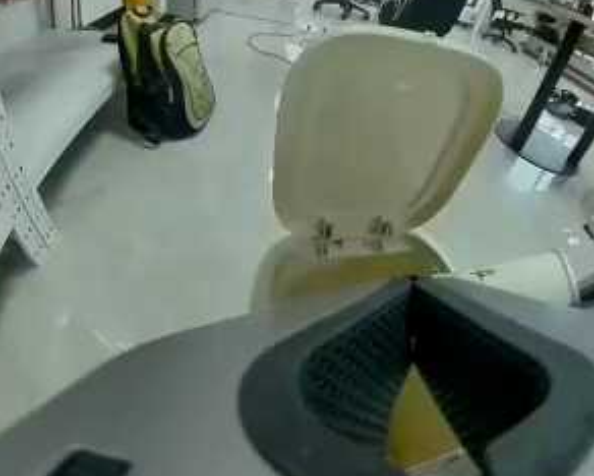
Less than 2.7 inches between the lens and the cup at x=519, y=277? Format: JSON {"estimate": false}
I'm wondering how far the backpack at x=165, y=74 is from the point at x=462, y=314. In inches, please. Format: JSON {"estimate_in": 40.9}
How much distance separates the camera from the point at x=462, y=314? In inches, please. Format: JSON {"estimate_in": 3.1}
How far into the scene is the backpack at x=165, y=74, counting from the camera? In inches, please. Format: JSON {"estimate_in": 34.2}
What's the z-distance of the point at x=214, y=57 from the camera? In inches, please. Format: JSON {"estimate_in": 58.0}
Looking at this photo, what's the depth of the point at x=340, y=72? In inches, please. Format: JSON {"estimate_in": 7.0}
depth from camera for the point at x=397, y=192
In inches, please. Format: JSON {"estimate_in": 11.9}
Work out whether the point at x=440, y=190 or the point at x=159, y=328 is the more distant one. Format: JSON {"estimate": "point at x=159, y=328"}
